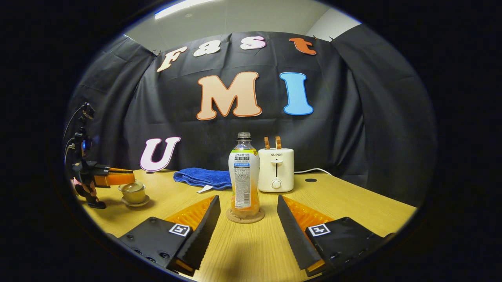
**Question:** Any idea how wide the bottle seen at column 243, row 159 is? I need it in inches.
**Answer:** Approx. 2.1 inches.

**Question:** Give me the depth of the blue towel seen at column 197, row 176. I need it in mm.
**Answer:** Approx. 510 millimeters.

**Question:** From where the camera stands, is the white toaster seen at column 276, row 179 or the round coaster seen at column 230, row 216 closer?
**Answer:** The round coaster.

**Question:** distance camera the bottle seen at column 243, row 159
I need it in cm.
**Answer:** Approx. 22.3 centimeters.

